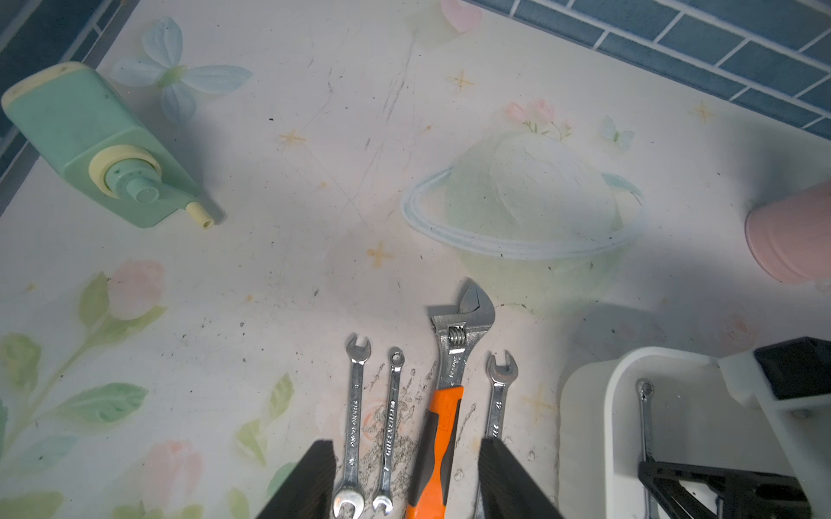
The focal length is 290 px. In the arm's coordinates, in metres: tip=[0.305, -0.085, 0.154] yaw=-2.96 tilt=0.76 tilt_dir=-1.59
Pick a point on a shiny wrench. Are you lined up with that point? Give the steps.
Shiny wrench: pixel (382, 500)
Going straight down, the gripper lands at: (372, 396)
Error right in the image ≈ 0.009 m
Error up in the image ≈ -0.069 m
Image right, in the arm's axes = (cos(yaw), sin(yaw)) = (cos(-2.96), sin(-2.96)) = (-0.984, -0.181)
Image up, in the arm's axes = (-sin(yaw), cos(yaw)) = (0.181, -0.984)
Move = error right * image right + error up * image up = 0.009 * (-0.984, -0.181) + (-0.069) * (0.181, -0.984) = (-0.021, 0.066) m
Target = tip + move = (0.305, -0.085) + (-0.021, 0.066) = (0.284, -0.019) m
Length of the move = sqrt((-0.021)^2 + 0.066^2) = 0.069 m
Lined up (within 0.02 m)? 0.069 >= 0.02, so no
